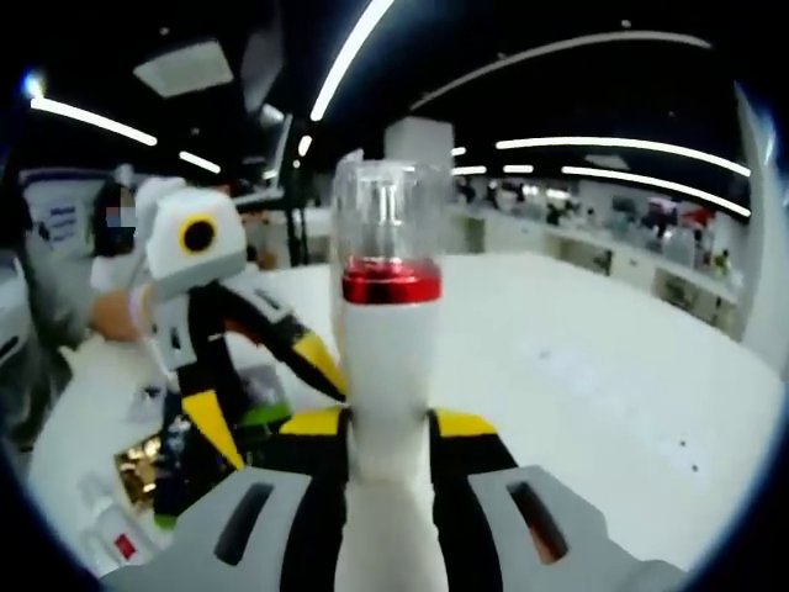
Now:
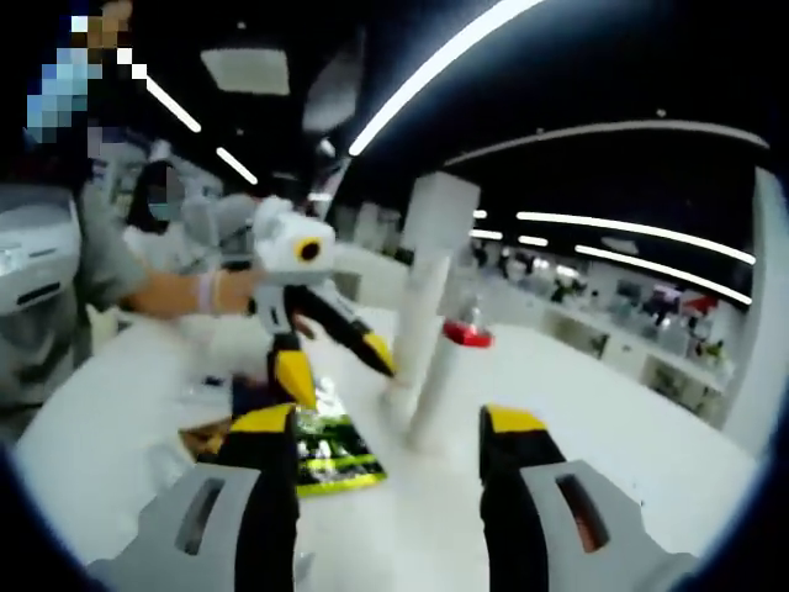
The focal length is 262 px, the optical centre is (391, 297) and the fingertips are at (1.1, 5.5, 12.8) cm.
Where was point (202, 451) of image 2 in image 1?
[133, 475]
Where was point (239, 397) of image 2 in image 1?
[171, 405]
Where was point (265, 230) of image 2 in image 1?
[148, 222]
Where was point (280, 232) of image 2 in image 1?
[156, 220]
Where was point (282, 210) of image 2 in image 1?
[167, 191]
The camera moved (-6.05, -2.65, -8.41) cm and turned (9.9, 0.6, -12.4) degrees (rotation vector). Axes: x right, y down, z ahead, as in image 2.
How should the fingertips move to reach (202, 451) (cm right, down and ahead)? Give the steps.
Match in image 1: (133, 475)
Lens distortion: too large to triangulate
Depth by eye ~ 14.2 cm
Right of the camera ~ -15.3 cm
Down from the camera ~ 12.5 cm
Offset = (right, down, depth) - fingertips = (-15.3, 12.5, 14.2) - (1.1, 5.5, 12.8) = (-16.4, 7.0, 1.4) cm
Would closing now pinch that exact spot? no
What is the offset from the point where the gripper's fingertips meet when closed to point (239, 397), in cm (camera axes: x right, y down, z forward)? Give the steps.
Match in image 1: (171, 405)
Lens distortion: too large to triangulate
Depth by eye ~ 22.6 cm
Right of the camera ~ -15.8 cm
Down from the camera ~ 10.5 cm
Offset = (right, down, depth) - fingertips = (-15.8, 10.5, 22.6) - (1.1, 5.5, 12.8) = (-16.9, 5.0, 9.8) cm
Would closing now pinch that exact spot? no
